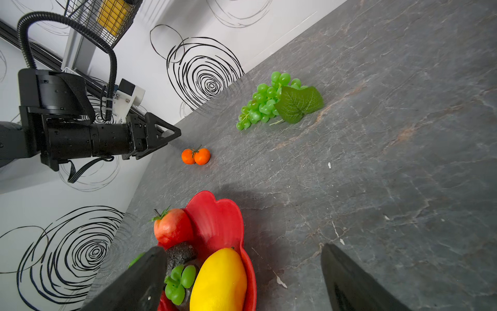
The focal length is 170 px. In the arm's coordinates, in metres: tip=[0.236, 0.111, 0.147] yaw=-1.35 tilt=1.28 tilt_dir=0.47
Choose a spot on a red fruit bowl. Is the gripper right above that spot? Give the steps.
Red fruit bowl: pixel (215, 218)
Where the gripper would land: (329, 282)
Gap right in the picture ≈ -0.157 m
Gap up in the picture ≈ 0.098 m
Picture right, in the arm's axes = (cos(yaw), sin(yaw)) = (cos(-1.35), sin(-1.35)) = (0.219, -0.976)
Picture up, in the arm's axes = (-sin(yaw), cos(yaw)) = (0.976, 0.219)
Move = gap right × picture right + gap up × picture up = -0.157 × (0.219, -0.976) + 0.098 × (0.976, 0.219) = (0.061, 0.175) m
Target = tip + move = (0.236, 0.111) + (0.061, 0.175) = (0.297, 0.286) m
Length of the move = √(0.061² + 0.175²) = 0.185 m
Lined up (within 0.02 m)? 0.185 ≥ 0.02, so no
